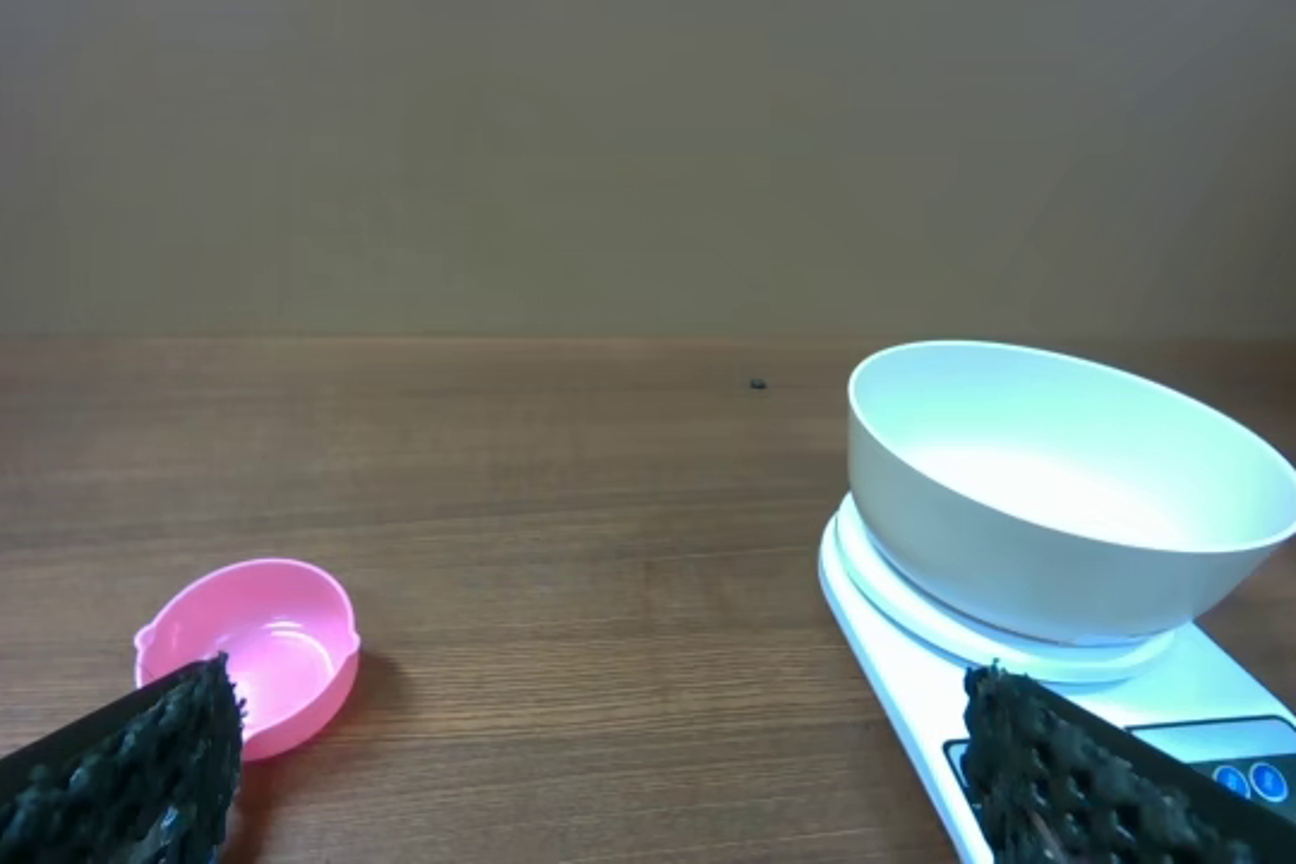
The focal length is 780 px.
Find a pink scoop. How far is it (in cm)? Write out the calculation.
Pixel: (262, 649)
Opposite edges: (181, 593), (341, 704)
Apparent span = sqrt((341 - 181)**2 + (704 - 593)**2) = 195 px
Physical span ~ 7.6 cm
Distance from the camera = focal length * physical span / apparent span = 780 * 7.6 / 195 = 30.4 cm
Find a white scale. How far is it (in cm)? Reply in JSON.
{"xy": [903, 649], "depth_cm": 31.2}
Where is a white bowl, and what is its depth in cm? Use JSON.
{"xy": [1069, 495], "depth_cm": 37.5}
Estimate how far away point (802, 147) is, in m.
0.57
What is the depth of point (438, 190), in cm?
55.7
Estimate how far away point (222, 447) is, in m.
0.45
